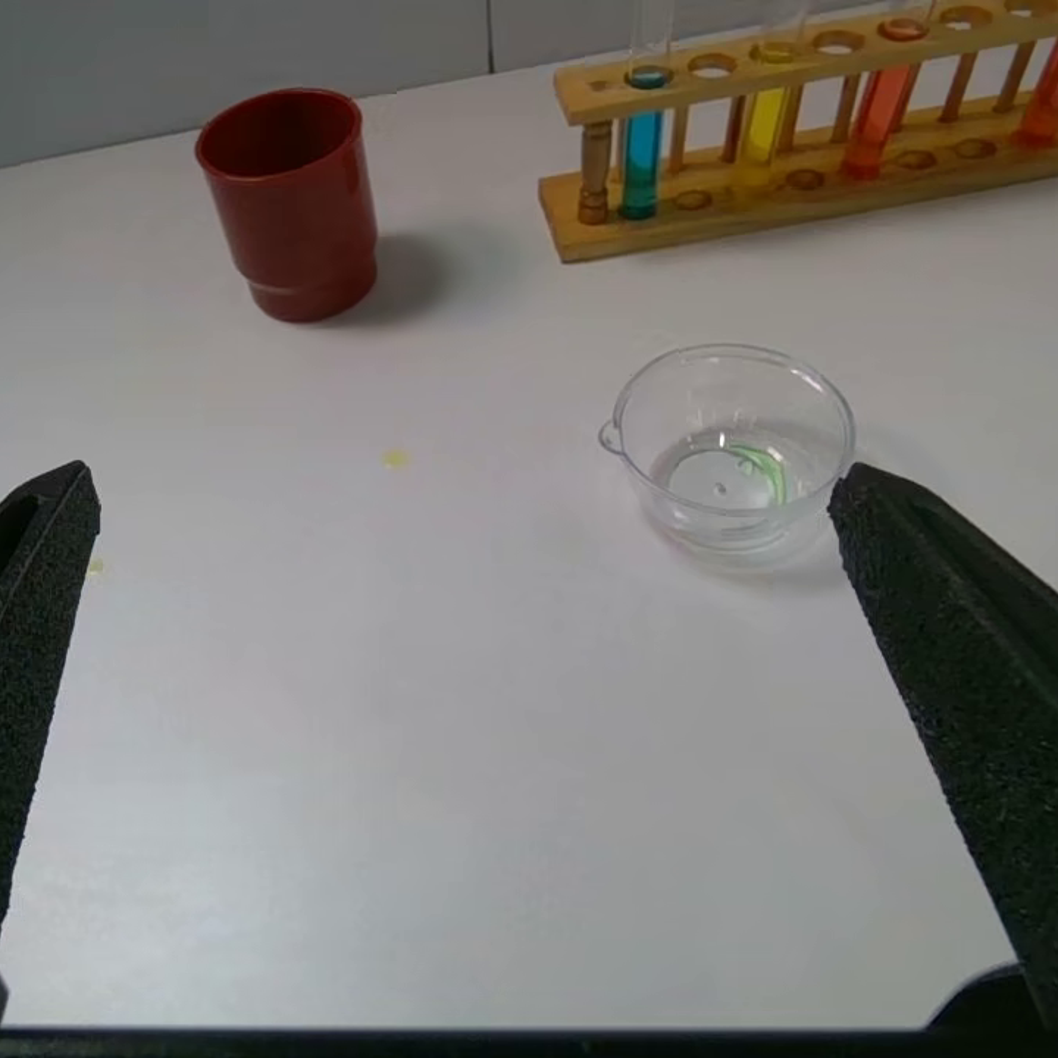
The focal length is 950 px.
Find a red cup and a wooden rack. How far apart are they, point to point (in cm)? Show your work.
Red cup: pixel (282, 144), depth ~ 49.5 cm
Wooden rack: pixel (955, 152), depth ~ 49.5 cm
Gap in the image plane ~ 35.4 cm
Depth gap = 49.5 - 49.5 = 0.0 cm
Straight-line distance = sqrt(gap in the image plane**2 + depth gap**2) = sqrt(35.4**2 + 0.0**2) = 35.4 cm
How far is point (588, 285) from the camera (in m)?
0.489
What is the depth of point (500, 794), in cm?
33.2
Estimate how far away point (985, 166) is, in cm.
48.2
